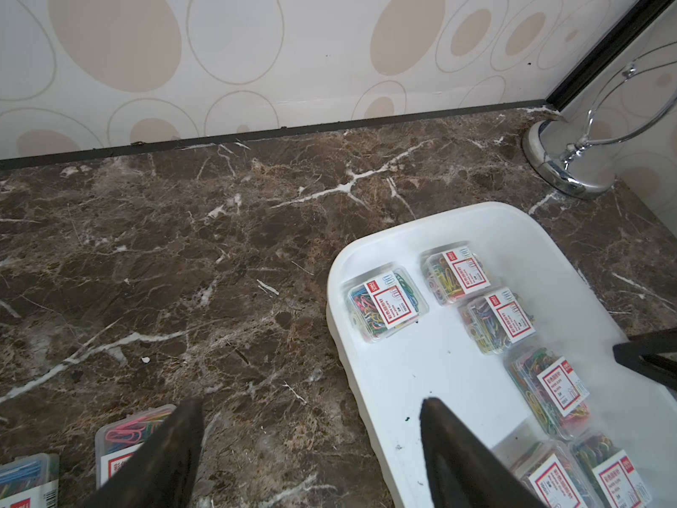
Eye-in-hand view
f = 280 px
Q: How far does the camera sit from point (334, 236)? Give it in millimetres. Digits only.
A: 329
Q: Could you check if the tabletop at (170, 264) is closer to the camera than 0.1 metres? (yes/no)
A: No
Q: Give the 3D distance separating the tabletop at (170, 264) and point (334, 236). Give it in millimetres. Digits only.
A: 174
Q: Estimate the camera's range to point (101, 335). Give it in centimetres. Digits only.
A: 22.2
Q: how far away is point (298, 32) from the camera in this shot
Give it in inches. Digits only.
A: 12.8
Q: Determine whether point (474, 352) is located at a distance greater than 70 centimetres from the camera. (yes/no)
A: No
